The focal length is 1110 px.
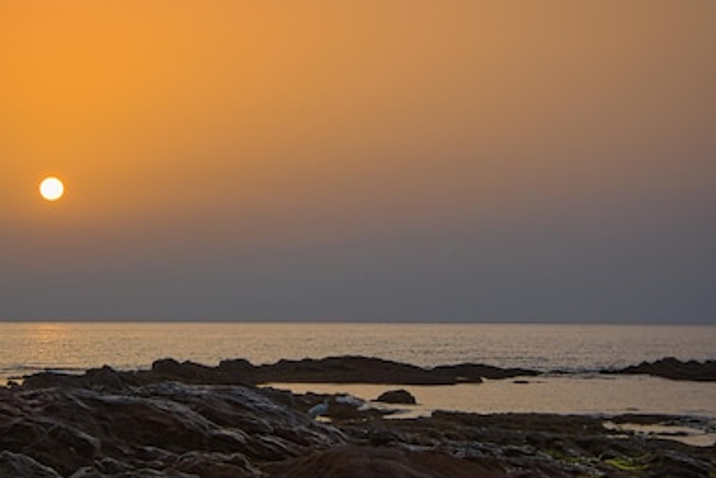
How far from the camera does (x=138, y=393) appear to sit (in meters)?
25.0

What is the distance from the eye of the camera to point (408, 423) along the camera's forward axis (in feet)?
135

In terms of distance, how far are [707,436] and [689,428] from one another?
3.90m

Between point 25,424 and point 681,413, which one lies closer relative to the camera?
point 25,424

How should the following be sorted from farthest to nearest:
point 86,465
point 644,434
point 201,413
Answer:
point 644,434 > point 201,413 > point 86,465

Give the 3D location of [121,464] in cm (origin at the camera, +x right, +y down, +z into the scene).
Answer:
(-386, 368, 1806)

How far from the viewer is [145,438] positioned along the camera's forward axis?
2110 cm

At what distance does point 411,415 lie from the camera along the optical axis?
176 feet

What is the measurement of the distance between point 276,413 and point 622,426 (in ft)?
103

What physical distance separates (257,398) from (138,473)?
32.7ft

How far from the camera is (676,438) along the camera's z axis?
48.1 meters

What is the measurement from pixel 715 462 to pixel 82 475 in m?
21.8

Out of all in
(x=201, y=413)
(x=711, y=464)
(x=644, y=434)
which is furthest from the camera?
(x=644, y=434)

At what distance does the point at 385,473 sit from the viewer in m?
11.1

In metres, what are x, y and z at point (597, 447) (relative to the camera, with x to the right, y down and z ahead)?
(7.36, 6.41, 34.69)

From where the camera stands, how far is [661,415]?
2341 inches

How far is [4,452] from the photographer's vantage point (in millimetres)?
17018

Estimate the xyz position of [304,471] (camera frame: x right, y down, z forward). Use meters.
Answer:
(-0.57, 2.46, 11.78)

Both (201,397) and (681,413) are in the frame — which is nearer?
(201,397)

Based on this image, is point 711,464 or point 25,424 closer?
point 25,424

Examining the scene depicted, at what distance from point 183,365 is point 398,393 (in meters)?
20.1

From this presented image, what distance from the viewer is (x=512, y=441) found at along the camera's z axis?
34528 mm

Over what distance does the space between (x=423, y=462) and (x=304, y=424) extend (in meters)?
14.0
